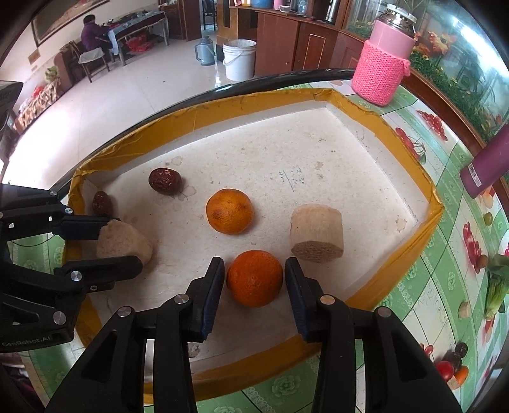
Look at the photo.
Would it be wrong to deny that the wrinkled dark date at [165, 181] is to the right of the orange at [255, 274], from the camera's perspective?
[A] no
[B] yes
[A]
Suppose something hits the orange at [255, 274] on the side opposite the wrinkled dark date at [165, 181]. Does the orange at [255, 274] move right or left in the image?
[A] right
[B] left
[B]
